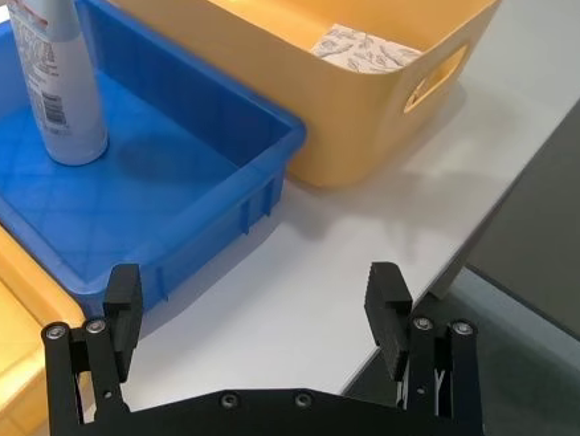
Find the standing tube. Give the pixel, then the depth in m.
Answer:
(57, 49), 0.305 m

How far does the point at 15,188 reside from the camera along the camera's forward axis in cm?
36.8

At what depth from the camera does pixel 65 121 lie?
0.353 m

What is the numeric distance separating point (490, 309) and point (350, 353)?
114.2cm

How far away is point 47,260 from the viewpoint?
0.256m

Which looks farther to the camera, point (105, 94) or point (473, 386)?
point (105, 94)

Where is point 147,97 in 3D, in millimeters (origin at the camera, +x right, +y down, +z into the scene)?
(-123, -104, 440)

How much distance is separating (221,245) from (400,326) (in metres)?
0.209

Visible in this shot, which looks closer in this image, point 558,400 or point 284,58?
point 284,58

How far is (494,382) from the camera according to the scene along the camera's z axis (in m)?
1.272

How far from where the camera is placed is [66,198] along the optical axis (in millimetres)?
371

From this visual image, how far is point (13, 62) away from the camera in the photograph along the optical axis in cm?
38.8

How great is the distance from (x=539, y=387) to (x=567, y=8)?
0.937m

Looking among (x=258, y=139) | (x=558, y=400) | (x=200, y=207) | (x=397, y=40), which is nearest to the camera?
(x=200, y=207)

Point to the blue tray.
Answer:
(212, 191)

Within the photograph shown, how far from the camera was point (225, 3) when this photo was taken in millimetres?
546

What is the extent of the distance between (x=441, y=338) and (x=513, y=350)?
1.312 m

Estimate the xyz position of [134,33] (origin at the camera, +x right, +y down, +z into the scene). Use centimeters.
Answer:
(-12.0, -14.3, 39.3)

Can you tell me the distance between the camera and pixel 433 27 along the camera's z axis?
0.467 m
